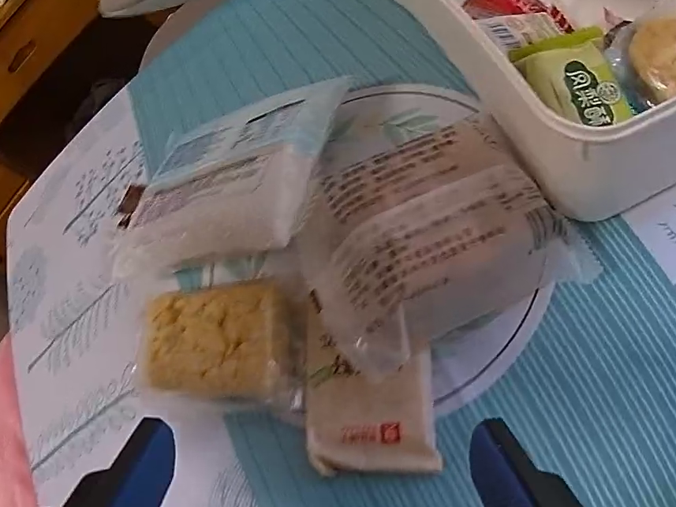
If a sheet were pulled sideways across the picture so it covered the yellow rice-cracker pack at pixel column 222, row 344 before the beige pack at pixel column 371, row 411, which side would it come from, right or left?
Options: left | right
left

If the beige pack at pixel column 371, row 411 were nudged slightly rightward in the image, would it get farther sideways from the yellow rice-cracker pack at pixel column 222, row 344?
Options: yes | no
yes

